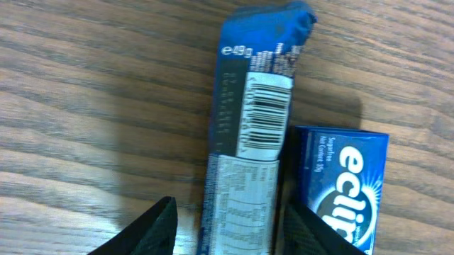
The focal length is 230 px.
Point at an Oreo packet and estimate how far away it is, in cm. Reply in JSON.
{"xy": [265, 32], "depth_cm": 8.4}
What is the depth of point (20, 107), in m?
0.094
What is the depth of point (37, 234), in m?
0.101
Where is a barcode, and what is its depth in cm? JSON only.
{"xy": [267, 98], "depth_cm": 8.1}
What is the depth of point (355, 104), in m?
0.115
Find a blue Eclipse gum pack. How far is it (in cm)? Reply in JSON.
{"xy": [341, 166], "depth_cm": 9.2}
